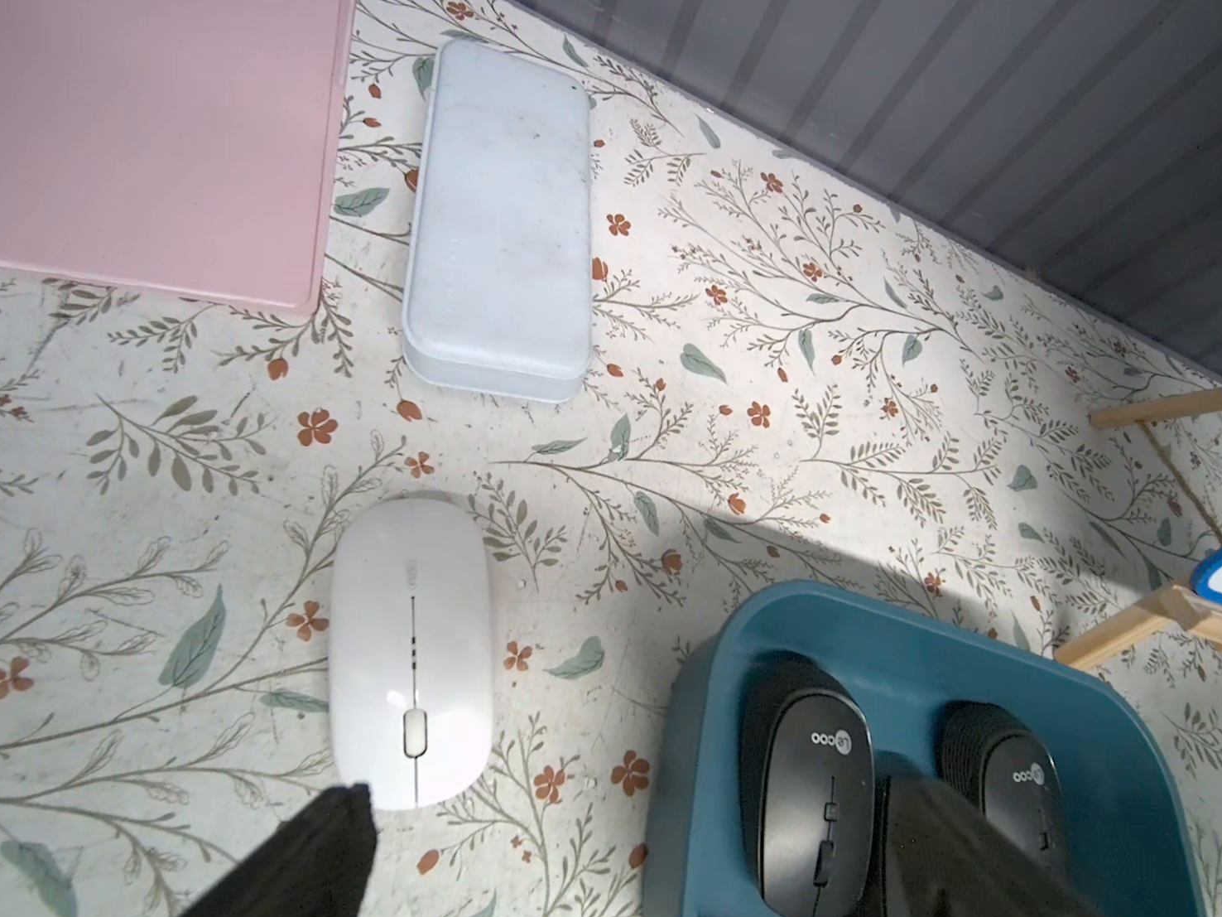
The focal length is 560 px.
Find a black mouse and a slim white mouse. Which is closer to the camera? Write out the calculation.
Black mouse: pixel (806, 760), depth ~ 23.8 cm
Slim white mouse: pixel (409, 595), depth ~ 20.6 cm
Depths: 20.6 < 23.8
Closer: slim white mouse
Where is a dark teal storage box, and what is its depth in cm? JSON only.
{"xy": [911, 664], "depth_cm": 27.5}
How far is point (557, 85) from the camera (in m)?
0.328
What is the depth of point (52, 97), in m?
0.245
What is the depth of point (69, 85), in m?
0.249
